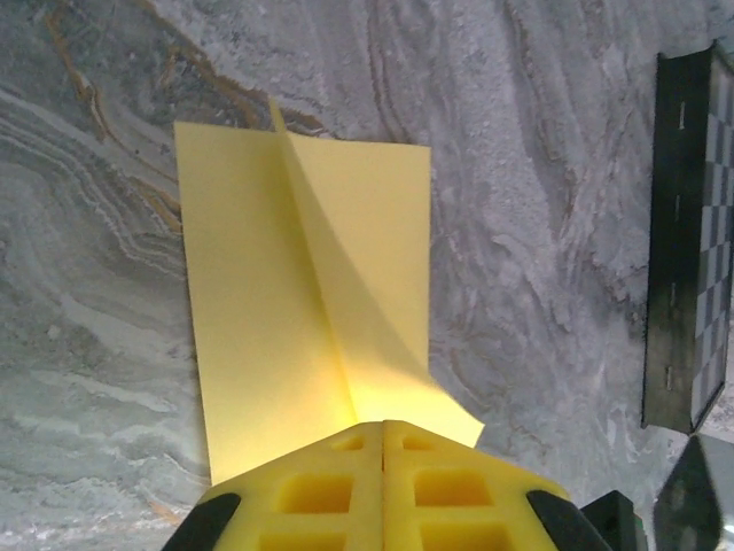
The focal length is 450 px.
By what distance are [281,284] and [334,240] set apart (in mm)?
25

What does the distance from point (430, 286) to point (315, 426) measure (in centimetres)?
7.6

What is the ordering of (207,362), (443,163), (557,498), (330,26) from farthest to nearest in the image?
(443,163), (330,26), (207,362), (557,498)

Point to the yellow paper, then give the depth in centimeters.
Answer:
(299, 288), 14.4 centimeters

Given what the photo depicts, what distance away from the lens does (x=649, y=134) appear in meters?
0.403

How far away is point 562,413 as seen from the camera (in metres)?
0.306

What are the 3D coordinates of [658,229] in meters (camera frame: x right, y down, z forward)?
(0.267, -0.044, 0.416)

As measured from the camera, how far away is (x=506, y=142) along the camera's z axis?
22.9 cm

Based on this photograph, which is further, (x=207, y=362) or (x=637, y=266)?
(x=637, y=266)

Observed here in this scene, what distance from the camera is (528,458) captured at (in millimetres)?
273

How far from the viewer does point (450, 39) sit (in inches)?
7.56

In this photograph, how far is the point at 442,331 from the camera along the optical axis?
0.662ft

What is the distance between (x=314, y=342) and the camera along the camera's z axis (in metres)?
0.150

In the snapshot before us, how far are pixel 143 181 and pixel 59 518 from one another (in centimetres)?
8.1

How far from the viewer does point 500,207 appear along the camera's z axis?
0.755ft

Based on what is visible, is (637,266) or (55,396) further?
(637,266)

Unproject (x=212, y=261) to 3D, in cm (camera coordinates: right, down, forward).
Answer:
(-4.4, -0.4, 12.4)

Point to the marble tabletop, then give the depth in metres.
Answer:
(551, 172), 0.268 metres
